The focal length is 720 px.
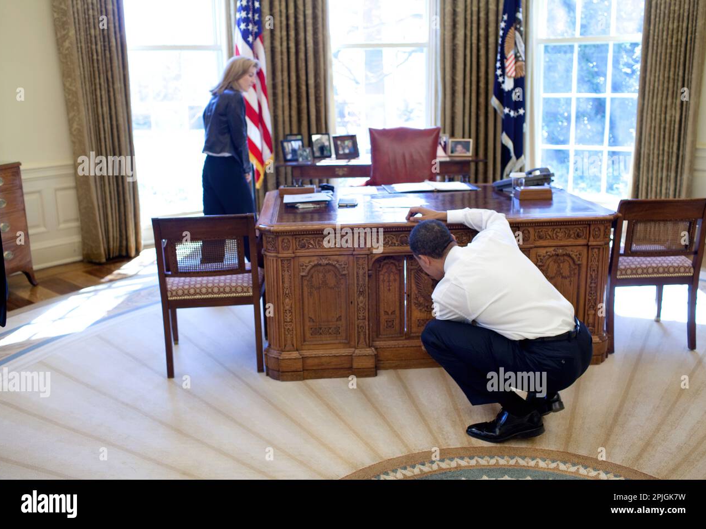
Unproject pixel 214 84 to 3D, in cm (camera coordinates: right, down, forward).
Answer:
(-132, -171, 686)

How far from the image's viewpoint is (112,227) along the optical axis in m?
6.31

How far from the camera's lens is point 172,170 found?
22.8 feet

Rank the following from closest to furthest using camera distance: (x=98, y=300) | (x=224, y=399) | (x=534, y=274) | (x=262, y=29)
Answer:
(x=534, y=274), (x=224, y=399), (x=98, y=300), (x=262, y=29)

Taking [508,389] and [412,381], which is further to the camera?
[412,381]

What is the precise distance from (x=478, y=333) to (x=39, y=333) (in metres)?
2.92

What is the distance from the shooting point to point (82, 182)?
6122mm

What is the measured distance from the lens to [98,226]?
618 cm

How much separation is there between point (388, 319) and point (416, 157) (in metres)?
2.11

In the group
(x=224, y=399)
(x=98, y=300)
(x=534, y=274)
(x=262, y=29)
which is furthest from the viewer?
(x=262, y=29)

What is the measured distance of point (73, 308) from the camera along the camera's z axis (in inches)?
198

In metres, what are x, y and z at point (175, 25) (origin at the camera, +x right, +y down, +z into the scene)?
(-1.63, -2.20, 6.65)

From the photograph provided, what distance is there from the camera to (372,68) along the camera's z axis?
7074 millimetres

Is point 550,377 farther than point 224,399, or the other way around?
point 224,399

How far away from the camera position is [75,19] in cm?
582

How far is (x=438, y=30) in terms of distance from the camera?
682cm

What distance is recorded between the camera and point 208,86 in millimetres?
6864

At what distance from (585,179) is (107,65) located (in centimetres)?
465

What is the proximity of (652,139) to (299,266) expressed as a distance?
171 inches

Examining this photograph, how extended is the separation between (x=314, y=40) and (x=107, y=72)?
1.87 meters

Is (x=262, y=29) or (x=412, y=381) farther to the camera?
(x=262, y=29)

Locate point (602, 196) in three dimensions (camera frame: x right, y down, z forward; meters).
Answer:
(2.51, -0.68, 7.25)

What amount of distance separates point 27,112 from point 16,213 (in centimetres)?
97
